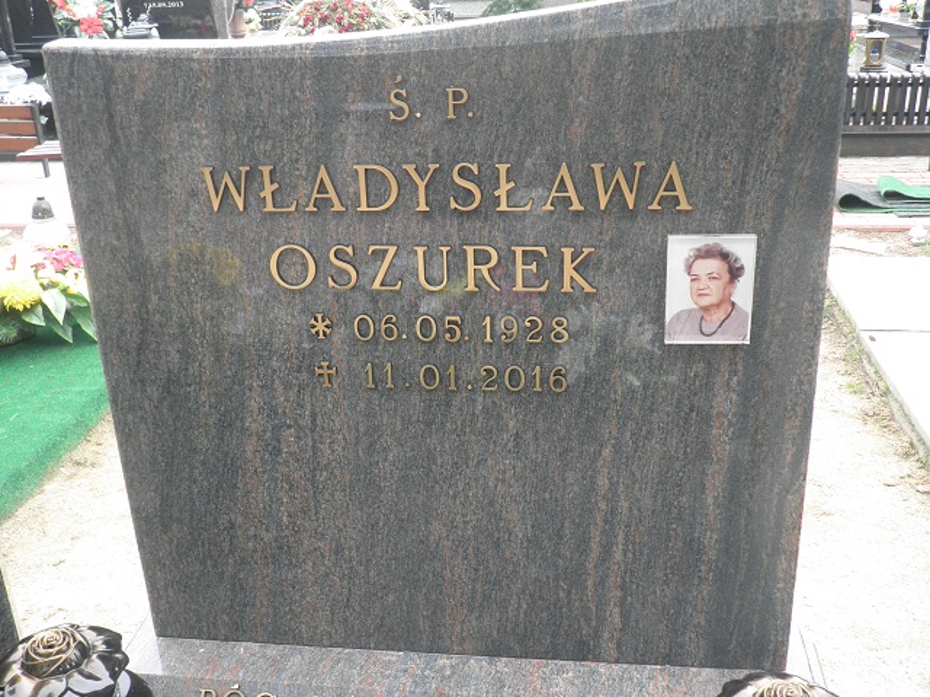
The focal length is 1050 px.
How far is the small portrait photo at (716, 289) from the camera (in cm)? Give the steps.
Edge pixels: (710, 235), (710, 344)
Physical size ≈ 11.5 cm
Size in the image = 344 - 235 = 109 px
Depth = focal length · physical size / size in the image = 1050 · 11.5 / 109 = 110.8 cm
